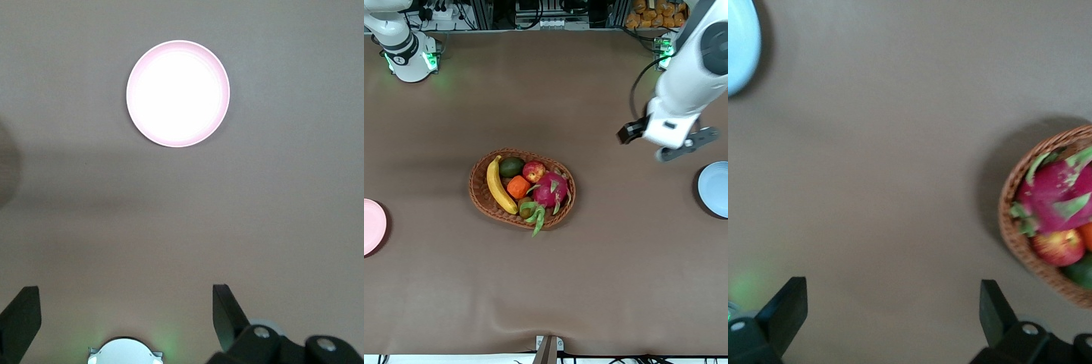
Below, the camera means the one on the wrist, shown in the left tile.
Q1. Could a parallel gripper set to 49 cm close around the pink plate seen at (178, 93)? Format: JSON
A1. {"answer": true}

